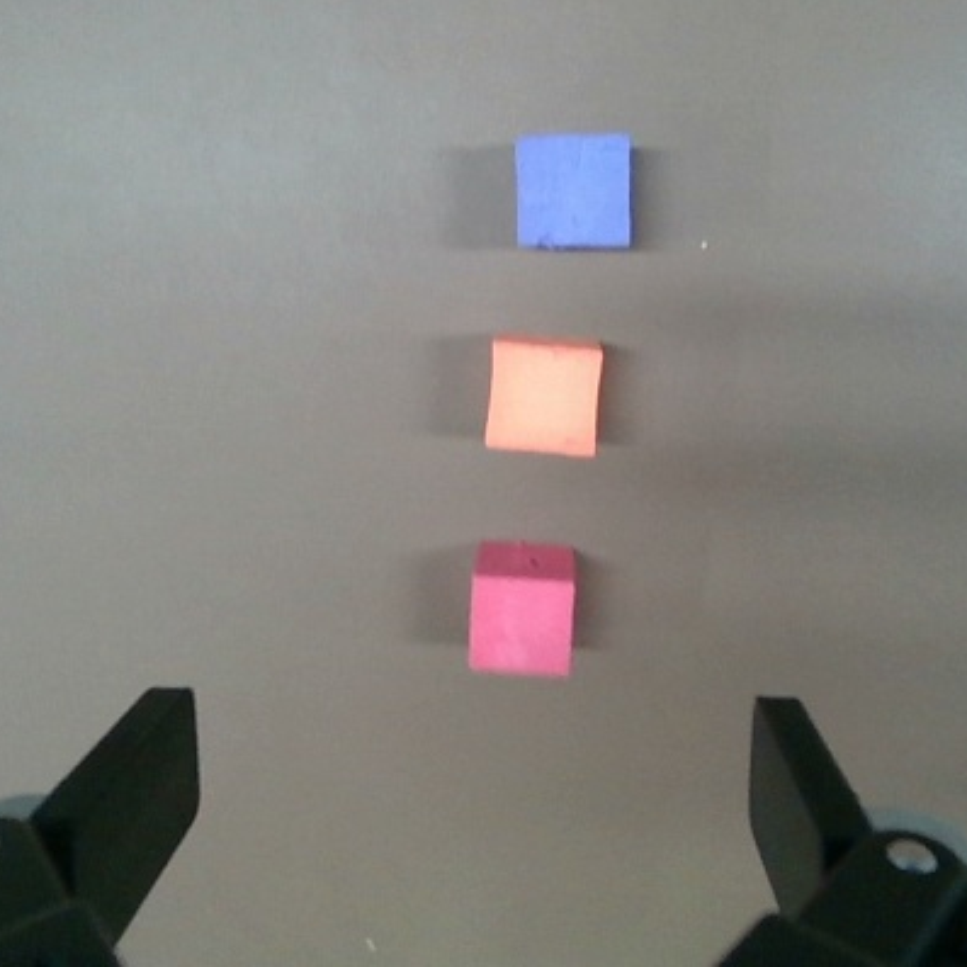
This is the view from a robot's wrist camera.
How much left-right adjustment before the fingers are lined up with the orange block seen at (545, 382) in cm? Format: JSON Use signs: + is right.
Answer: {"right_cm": 1.6}
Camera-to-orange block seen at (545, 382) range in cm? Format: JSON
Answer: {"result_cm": 52.8}
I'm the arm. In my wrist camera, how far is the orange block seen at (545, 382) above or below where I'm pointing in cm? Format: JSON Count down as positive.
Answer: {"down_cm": -3.7}
